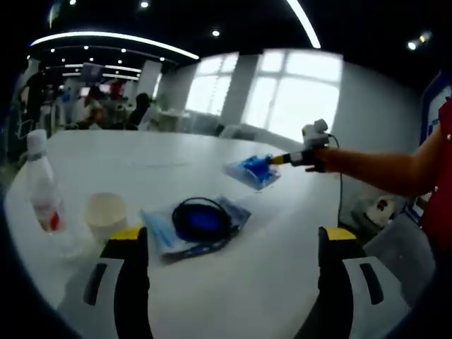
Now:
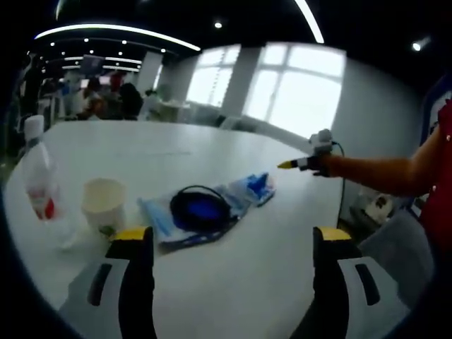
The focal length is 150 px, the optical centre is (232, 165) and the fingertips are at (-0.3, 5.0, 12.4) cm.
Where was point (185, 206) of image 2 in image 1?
[186, 218]
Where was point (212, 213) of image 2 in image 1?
[213, 224]
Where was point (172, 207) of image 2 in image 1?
[174, 218]
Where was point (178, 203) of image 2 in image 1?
[180, 215]
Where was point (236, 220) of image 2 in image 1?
[237, 231]
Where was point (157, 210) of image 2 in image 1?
[160, 222]
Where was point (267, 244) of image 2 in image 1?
[268, 252]
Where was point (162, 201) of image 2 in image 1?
[164, 213]
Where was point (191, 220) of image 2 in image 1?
[192, 231]
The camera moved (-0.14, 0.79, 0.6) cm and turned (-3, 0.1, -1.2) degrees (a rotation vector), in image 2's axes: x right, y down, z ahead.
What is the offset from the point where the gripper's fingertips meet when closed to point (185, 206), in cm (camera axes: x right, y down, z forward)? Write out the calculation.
Same point in image 1: (186, 218)
Lens distortion: small
Without the rotation = (186, 218) rotated by (3, -0.1, 1.2) degrees = (185, 208)
Shift in y = 208 - 206 = 2 px, too small to triangulate
Estimated depth ≈ 26.3 cm
Right of the camera ≈ -8.7 cm
Down from the camera ≈ 7.6 cm
From the fingertips = (right, down, depth) - fingertips = (-8.7, 7.6, 26.3) - (-0.3, 5.0, 12.4) = (-8.4, 2.6, 13.9) cm
Between the fingers? no
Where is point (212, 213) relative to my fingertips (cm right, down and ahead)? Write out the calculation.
Same point in image 1: (213, 224)
Lens distortion: small
Without the rotation = (213, 224) rotated by (3, -0.1, 1.2) degrees = (212, 215)
Shift in y = 215 - 213 = 2 px, too small to triangulate
Estimated depth ≈ 26.9 cm
Right of the camera ≈ -3.7 cm
Down from the camera ≈ 9.0 cm
From the fingertips = (right, down, depth) - fingertips = (-3.7, 9.0, 26.9) - (-0.3, 5.0, 12.4) = (-3.4, 4.0, 14.5) cm
Between the fingers? no
